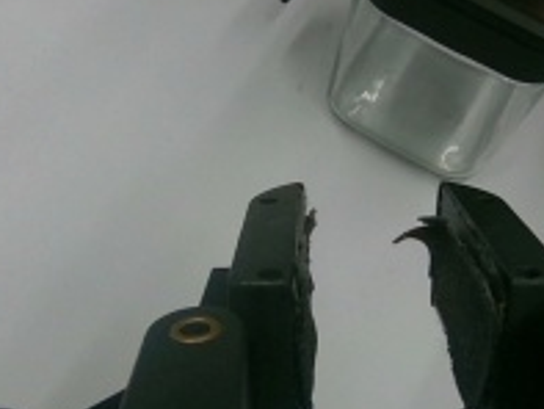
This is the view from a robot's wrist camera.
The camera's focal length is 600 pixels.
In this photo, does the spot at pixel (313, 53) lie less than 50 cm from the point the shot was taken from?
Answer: yes
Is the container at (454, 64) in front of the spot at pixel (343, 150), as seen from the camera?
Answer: yes
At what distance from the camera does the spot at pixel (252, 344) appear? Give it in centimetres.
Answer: 8.0 cm
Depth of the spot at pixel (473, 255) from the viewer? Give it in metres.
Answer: 0.091 m
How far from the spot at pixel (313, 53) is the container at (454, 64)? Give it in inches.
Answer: 3.4 in
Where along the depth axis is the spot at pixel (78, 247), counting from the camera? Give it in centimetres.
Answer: 21.4 cm
